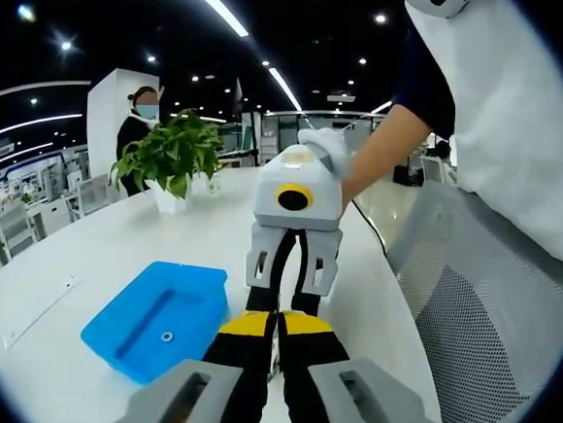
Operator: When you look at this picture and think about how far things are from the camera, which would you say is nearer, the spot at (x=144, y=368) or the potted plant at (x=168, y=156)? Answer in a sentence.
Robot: Of the potted plant at (x=168, y=156) and the spot at (x=144, y=368), the one nearer the lens is the spot at (x=144, y=368).
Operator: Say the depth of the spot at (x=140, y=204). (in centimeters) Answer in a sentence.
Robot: From the lens, the spot at (x=140, y=204) is about 78.6 centimeters away.
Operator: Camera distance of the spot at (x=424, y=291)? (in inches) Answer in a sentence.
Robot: The estimated depth of the spot at (x=424, y=291) from the camera is 9.5 inches.
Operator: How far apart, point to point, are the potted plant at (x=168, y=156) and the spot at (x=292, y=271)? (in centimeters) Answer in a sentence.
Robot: The Euclidean distance from the potted plant at (x=168, y=156) to the spot at (x=292, y=271) measures 47.6 centimeters.
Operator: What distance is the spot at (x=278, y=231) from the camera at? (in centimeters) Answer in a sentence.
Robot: The range from the camera to the spot at (x=278, y=231) is 19.0 centimeters.
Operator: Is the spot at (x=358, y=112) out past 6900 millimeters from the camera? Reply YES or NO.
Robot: NO.
